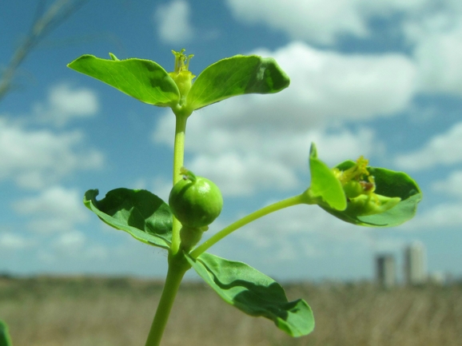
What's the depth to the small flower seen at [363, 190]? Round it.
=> Roughly 6 centimeters from the viewpoint.
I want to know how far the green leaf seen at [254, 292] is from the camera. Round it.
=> It's roughly 6 centimeters from the lens.
